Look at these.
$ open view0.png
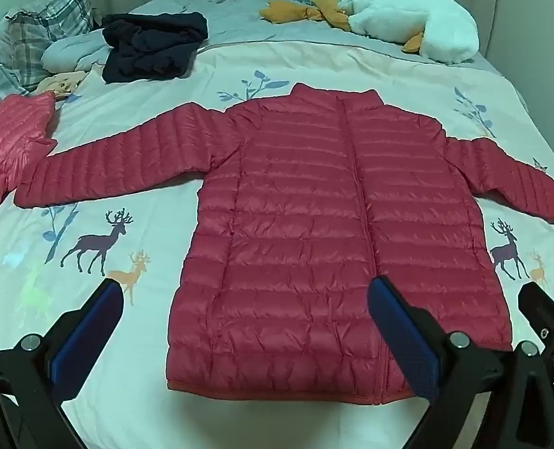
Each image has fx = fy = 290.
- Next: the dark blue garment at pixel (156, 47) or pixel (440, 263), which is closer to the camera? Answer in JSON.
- {"result": "pixel (440, 263)"}
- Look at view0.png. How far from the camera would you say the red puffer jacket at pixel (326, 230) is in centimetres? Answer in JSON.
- {"result_cm": 34.3}
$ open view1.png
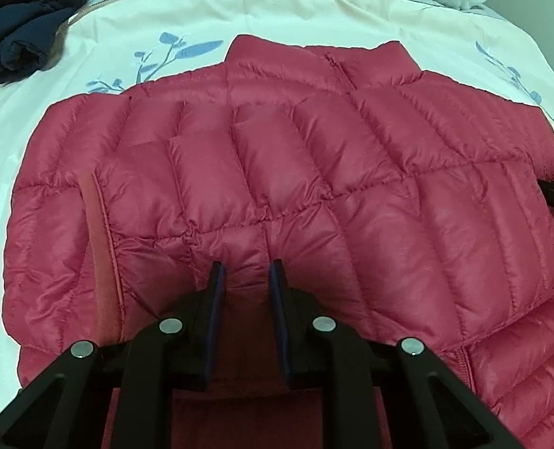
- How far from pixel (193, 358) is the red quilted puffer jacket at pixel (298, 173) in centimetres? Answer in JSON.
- {"result_cm": 8.6}
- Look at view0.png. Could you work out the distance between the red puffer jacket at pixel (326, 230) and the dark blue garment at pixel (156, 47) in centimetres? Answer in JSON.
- {"result_cm": 63.7}
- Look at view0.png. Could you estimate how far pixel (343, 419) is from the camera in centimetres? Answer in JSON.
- {"result_cm": 23.4}
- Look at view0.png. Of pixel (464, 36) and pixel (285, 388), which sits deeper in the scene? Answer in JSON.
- {"result": "pixel (464, 36)"}
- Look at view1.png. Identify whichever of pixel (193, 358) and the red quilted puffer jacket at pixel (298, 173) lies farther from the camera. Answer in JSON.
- {"result": "red quilted puffer jacket at pixel (298, 173)"}
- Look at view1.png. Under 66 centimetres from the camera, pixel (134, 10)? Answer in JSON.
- {"result": true}
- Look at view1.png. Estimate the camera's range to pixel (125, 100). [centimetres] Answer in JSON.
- {"result_cm": 15.4}
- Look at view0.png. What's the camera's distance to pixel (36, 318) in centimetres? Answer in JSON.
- {"result_cm": 26.6}
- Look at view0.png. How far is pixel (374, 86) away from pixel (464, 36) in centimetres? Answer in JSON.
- {"result_cm": 42.6}
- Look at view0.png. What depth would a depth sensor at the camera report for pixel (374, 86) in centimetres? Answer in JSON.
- {"result_cm": 64.7}
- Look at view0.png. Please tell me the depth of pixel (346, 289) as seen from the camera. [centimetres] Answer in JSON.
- {"result_cm": 28.8}
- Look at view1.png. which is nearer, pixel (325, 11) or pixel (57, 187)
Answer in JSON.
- {"result": "pixel (57, 187)"}
